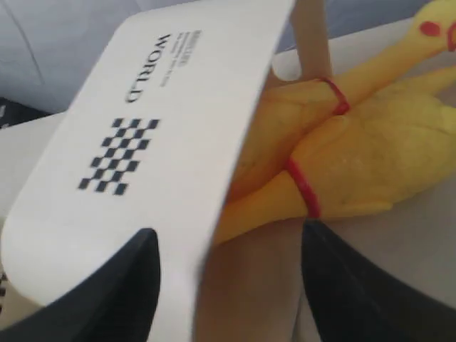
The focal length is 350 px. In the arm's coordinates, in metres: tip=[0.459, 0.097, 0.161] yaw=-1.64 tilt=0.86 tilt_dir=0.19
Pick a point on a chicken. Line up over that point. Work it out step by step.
Chicken: pixel (371, 157)
Spot straight below the gripper: (290, 302)
Error right in the picture ≈ 0.071 m
Error up in the picture ≈ 0.087 m
Picture right, in the arm's axes = (cos(yaw), sin(yaw)) = (cos(-1.64), sin(-1.64)) = (-0.069, -0.998)
Picture up, in the arm's axes = (-sin(yaw), cos(yaw)) = (0.998, -0.069)
Move = error right * picture right + error up * picture up = 0.071 * (-0.069, -0.998) + 0.087 * (0.998, -0.069) = (0.082, -0.077) m
Target = tip + move = (0.459, 0.097) + (0.082, -0.077) = (0.541, 0.020) m
Length of the move = sqrt(0.082^2 + (-0.077)^2) = 0.112 m
Lined up already (within 0.02 m)? 0.112 >= 0.02, so no
